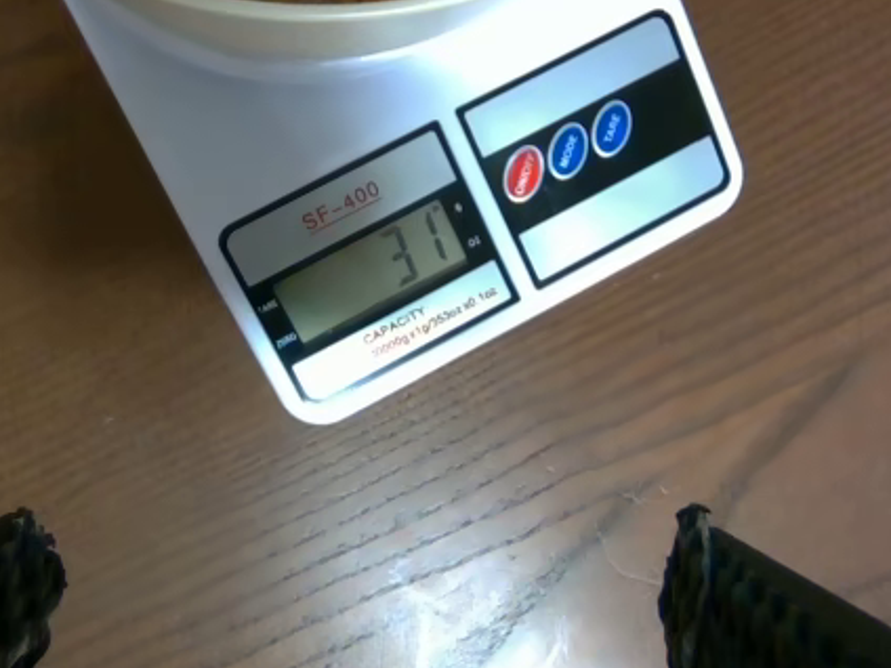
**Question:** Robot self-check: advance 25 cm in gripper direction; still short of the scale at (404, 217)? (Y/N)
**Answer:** N

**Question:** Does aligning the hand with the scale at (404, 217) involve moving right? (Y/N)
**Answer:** Y

